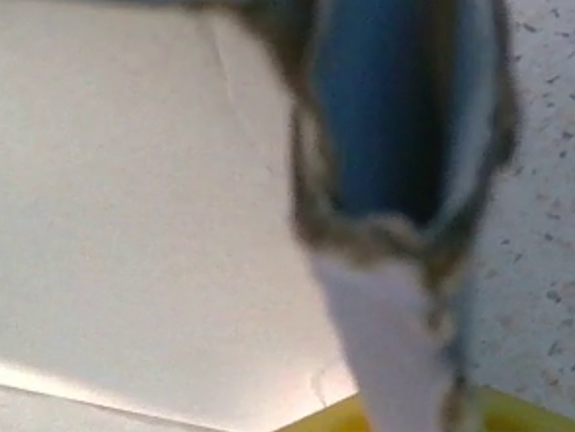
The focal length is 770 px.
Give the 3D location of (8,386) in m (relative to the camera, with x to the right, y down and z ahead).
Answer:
(-0.056, 0.034, 0.173)

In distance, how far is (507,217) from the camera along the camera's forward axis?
169 millimetres

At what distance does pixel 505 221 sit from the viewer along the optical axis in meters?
0.169

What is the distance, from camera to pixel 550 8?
0.641 feet

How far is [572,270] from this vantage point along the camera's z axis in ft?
0.524

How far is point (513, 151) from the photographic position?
16.8 centimetres

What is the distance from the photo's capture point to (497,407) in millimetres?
83

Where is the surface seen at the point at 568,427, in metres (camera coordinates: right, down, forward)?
(0.029, 0.022, 0.076)

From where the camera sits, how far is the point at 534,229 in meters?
0.166

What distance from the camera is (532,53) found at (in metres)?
0.189

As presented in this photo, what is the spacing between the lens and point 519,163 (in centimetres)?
17.5
